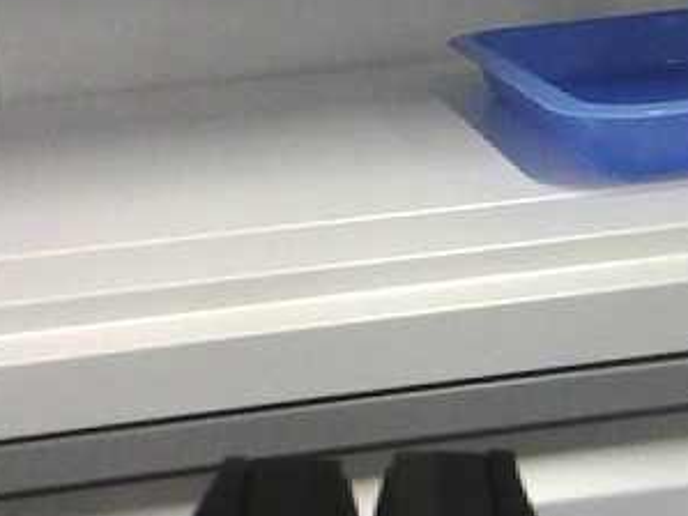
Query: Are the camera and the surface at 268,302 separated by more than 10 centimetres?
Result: Yep
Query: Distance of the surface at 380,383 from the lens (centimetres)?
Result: 35.7 centimetres
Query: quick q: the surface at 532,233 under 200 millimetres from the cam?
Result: Nope
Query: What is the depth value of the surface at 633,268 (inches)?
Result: 14.7 inches
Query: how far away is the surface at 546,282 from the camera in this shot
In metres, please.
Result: 0.369 metres
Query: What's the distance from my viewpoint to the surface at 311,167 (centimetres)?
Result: 51.9 centimetres
